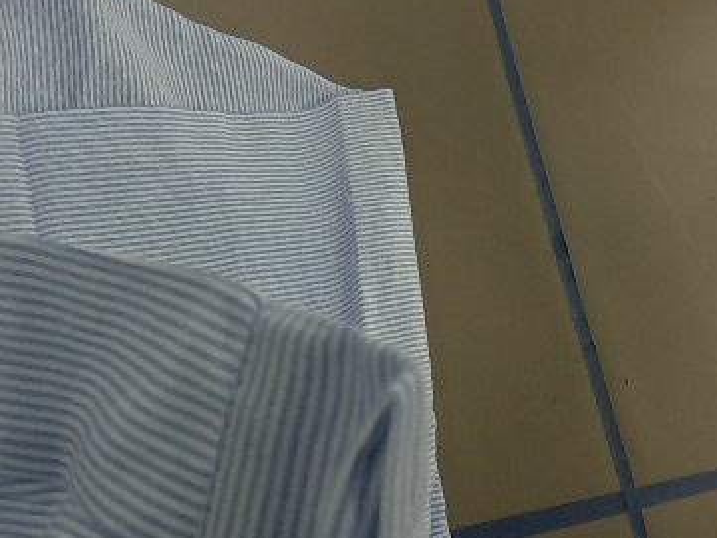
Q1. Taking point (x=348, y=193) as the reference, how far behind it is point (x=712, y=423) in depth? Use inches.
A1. 4.4 inches

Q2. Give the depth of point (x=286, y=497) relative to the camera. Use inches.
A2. 7.4 inches

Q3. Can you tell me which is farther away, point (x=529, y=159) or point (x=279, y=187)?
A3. Point (x=529, y=159)

